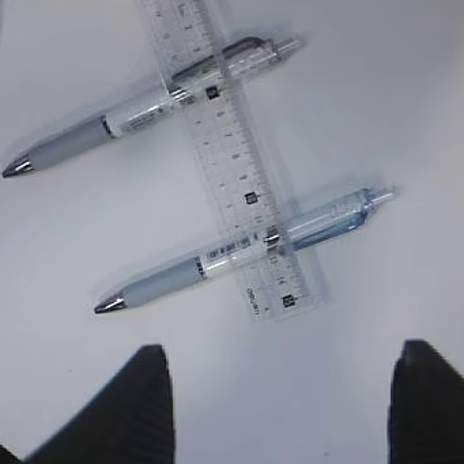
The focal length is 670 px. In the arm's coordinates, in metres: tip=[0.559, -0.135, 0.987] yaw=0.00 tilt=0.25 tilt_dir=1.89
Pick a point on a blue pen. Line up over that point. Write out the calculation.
Blue pen: pixel (344, 214)
Spot straight below the gripper: (301, 197)
Gap right in the image ≈ 0.020 m
Gap up in the image ≈ -0.006 m
Image right, in the arm's axes = (cos(yaw), sin(yaw)) = (cos(0.00), sin(0.00)) = (1.000, 0.000)
Image up, in the arm's axes = (-sin(yaw), cos(yaw)) = (0.000, 1.000)
Move = gap right × image right + gap up × image up = 0.020 × (1.000, 0.000) + (-0.006) × (0.000, 1.000) = (0.020, -0.006) m
Target = tip + move = (0.559, -0.135) + (0.020, -0.006) = (0.579, -0.141) m
Length of the move = √(0.020² + (-0.006)²) = 0.021 m
Lined up before moving (within 0.02 m)? 0.021 ≥ 0.02, so no
